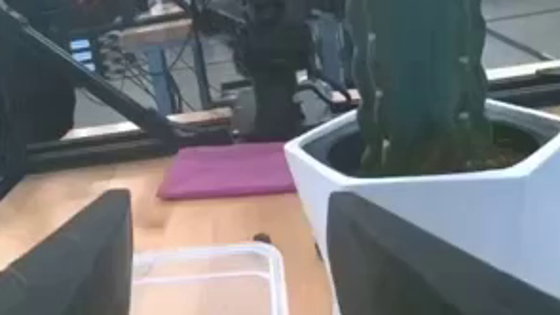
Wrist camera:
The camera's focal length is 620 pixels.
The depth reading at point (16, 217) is 64.5 cm.
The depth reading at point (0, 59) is 71.3 cm.
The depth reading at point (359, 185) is 29.0 cm.
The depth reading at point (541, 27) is 427.0 cm.
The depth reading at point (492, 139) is 31.5 cm.
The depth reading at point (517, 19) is 461.6 cm.
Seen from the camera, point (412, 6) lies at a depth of 28.6 cm.
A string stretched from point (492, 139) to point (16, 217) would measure 51.6 cm.
